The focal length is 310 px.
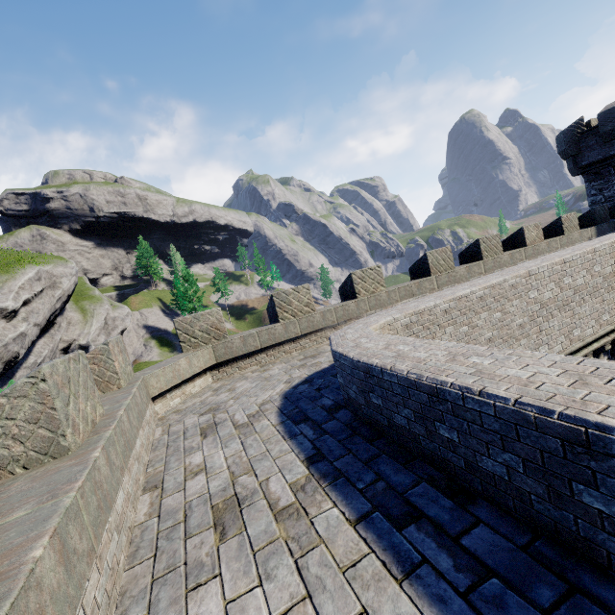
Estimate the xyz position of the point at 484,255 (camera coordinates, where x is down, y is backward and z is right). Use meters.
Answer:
(-2.27, -13.31, 7.68)

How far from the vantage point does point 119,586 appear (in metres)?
2.70

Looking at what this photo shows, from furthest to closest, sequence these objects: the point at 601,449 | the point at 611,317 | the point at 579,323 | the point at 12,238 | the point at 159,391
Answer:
the point at 12,238, the point at 611,317, the point at 579,323, the point at 159,391, the point at 601,449

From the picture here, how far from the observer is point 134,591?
2.63 metres

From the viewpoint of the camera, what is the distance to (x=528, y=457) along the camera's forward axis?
2.13 meters

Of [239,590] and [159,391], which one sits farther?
[159,391]

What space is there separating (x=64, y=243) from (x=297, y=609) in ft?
271

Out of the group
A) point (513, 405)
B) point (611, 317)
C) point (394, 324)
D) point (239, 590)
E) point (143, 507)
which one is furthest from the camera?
point (611, 317)

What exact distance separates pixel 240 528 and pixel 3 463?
2.43 metres

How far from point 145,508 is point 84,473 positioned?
146 cm

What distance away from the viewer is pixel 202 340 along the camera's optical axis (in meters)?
9.01

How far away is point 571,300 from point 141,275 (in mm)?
74564

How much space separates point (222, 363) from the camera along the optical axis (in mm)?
9016

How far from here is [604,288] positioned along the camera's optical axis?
917cm

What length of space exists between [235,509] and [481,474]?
2.49 m

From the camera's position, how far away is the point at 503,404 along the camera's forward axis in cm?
222

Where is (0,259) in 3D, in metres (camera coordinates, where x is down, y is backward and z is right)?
(-5.66, -36.56, -36.51)

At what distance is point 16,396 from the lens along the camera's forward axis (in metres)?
3.08

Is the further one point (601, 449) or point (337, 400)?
point (337, 400)

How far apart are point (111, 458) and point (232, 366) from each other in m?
5.73

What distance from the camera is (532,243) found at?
572 inches

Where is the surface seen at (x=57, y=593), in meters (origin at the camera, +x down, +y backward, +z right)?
(1.72, -1.85, -1.50)

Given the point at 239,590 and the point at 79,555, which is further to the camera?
the point at 239,590
